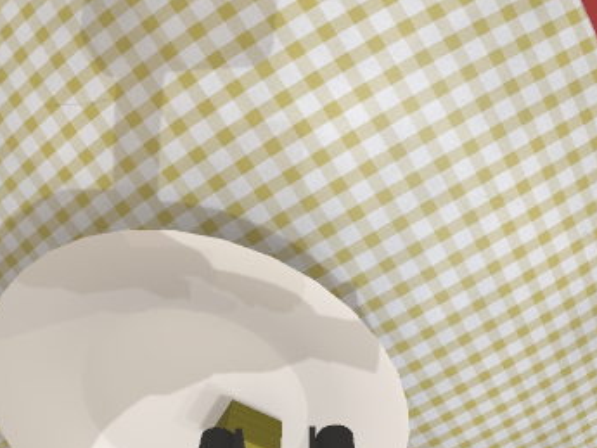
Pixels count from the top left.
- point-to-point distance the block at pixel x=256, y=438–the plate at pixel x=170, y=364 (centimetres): 4.1
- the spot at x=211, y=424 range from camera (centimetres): 17.6
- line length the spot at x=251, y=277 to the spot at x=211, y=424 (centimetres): 7.5
